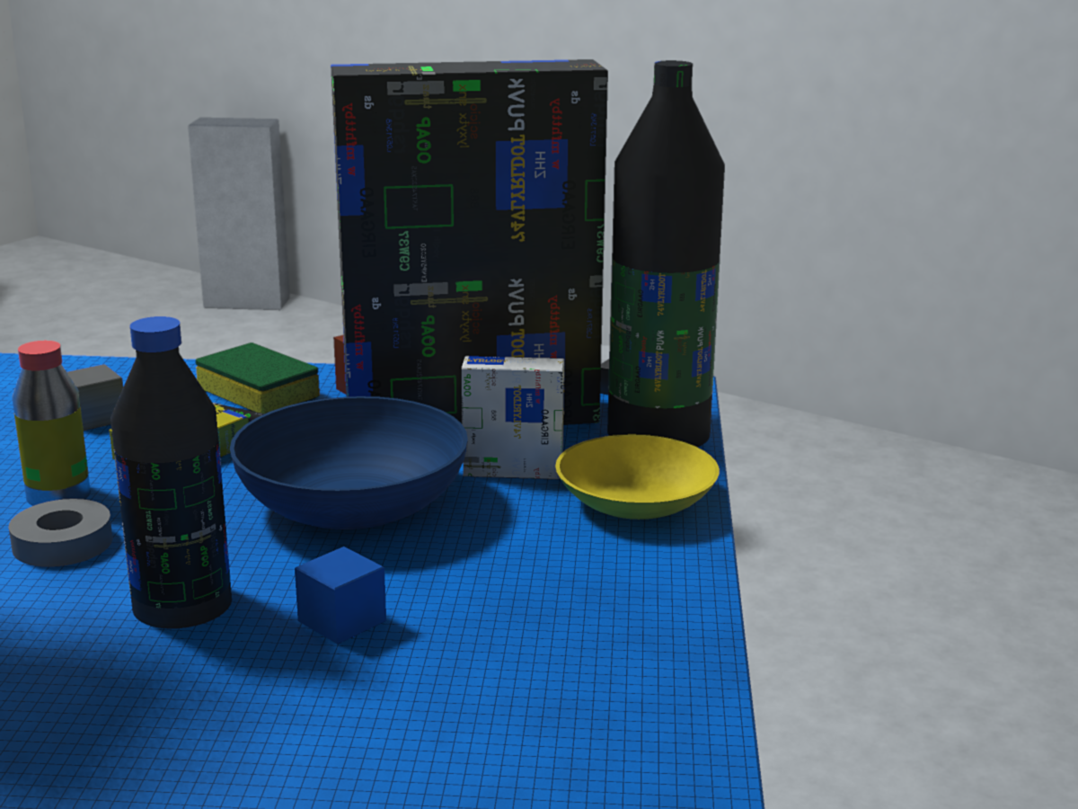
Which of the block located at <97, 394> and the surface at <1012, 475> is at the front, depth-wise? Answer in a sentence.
That would be the block located at <97, 394>.
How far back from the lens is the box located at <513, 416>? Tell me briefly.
1122 mm, roughly.
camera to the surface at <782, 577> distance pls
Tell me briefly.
Roughly 2784 mm from the viewpoint.
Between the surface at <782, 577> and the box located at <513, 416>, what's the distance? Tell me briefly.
Just about 1764 mm.
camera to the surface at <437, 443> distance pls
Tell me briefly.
About 1127 mm from the camera.
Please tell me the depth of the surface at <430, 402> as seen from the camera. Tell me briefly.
Looks like 1214 mm.
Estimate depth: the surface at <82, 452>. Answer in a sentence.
The camera is 1091 mm from the surface at <82, 452>.
